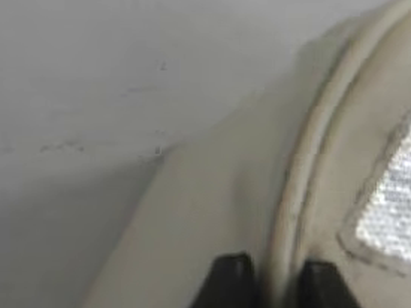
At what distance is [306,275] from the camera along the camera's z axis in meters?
0.11

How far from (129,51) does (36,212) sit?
5.2 centimetres

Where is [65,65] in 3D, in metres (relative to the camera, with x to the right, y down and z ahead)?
(-0.039, -0.025, 0.208)

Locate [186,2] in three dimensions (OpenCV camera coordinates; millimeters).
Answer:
(-6, -45, 215)

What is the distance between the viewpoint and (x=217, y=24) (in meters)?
0.22

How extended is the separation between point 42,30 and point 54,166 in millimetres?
38

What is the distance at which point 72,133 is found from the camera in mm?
209

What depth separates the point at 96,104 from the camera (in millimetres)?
210

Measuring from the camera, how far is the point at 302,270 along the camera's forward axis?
11.0 centimetres

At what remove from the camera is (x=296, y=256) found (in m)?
0.11

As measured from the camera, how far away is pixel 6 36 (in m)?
0.20

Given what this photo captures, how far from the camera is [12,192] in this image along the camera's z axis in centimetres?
20.6

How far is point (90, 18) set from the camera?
20.9 centimetres

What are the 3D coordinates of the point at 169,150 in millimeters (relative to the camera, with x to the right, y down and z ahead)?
(-10, -1, 213)
